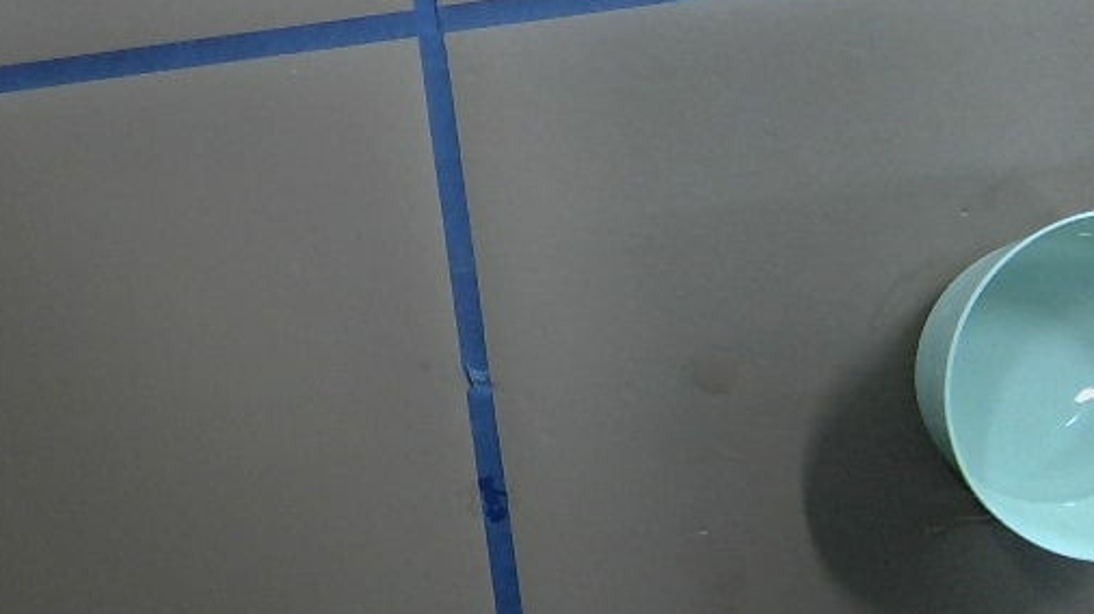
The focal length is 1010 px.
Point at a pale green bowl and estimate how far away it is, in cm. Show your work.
Position in the image: (1023, 340)
Edges: (1020, 243), (1020, 532)
Span in the image = 532 - 243 = 289 px
Actual span ~ 10.4 cm
Depth = focal length * actual span / span in the image = 1010 * 10.4 / 289 = 36.3 cm
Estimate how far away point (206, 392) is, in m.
0.373
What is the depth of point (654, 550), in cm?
37.8
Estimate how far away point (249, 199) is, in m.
0.369
